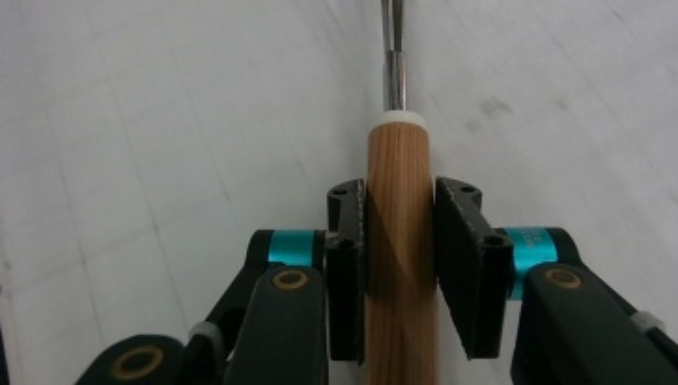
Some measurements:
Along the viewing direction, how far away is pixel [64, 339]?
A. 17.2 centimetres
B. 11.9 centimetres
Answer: B
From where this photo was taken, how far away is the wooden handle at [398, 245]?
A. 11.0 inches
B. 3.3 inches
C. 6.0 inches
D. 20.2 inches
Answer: B
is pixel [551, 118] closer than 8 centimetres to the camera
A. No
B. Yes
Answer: A
